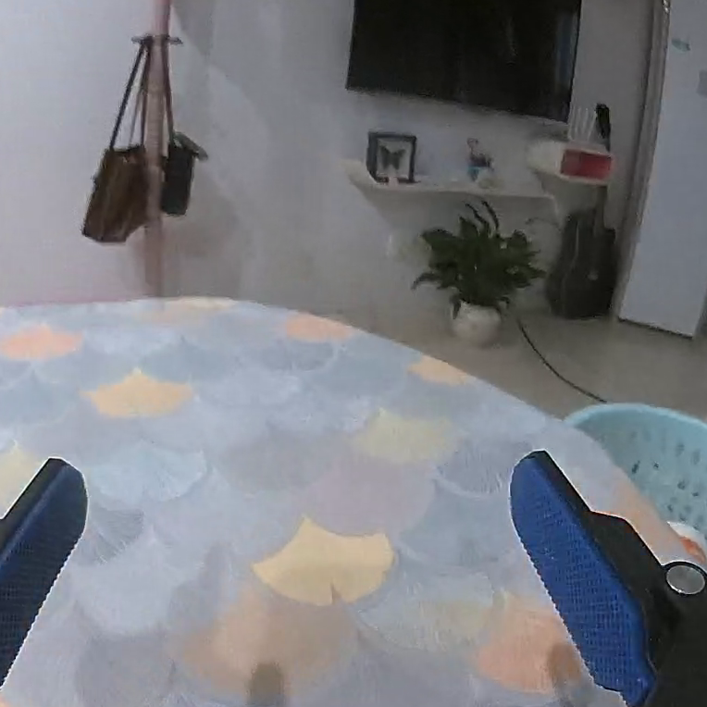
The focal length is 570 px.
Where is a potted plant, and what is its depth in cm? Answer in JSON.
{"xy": [482, 266], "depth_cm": 198.7}
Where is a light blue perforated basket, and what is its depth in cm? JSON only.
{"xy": [703, 479], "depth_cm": 46.6}
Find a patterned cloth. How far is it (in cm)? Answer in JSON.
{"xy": [297, 663], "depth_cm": 17.2}
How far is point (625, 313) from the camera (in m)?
2.50
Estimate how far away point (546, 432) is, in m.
0.30
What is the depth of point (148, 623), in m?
0.18
